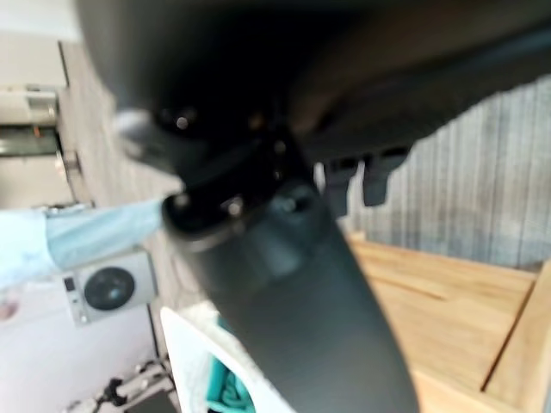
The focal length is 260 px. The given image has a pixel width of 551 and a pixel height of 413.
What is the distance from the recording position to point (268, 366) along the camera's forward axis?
0.071 metres

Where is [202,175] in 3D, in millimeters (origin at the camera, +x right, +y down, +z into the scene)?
(-17, -10, 62)

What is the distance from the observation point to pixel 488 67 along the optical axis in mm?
57

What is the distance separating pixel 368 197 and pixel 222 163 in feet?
0.362

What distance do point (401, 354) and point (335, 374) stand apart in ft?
0.086

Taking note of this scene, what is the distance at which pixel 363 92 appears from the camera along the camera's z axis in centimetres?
6.3

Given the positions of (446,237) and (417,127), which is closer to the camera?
(417,127)

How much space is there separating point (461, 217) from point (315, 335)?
25.55 inches

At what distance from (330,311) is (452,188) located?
2.113 ft

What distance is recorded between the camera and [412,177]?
0.635 m

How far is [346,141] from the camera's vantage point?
8.7 centimetres

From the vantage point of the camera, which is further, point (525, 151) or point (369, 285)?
point (525, 151)

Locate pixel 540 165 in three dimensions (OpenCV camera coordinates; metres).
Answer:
(0.490, -0.092, 0.475)

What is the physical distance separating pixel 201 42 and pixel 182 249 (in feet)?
0.133

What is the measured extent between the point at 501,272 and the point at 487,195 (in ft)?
0.511

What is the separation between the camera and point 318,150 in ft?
0.294

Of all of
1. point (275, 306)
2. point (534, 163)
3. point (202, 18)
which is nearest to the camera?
point (202, 18)

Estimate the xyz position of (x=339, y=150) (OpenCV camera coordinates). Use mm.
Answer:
(23, -23, 93)

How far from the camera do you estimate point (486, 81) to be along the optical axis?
61mm

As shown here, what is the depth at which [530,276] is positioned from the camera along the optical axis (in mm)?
469

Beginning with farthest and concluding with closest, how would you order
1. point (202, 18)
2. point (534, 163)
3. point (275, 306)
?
1. point (534, 163)
2. point (275, 306)
3. point (202, 18)

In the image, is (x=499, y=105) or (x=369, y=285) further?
(x=499, y=105)

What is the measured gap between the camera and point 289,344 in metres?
0.067
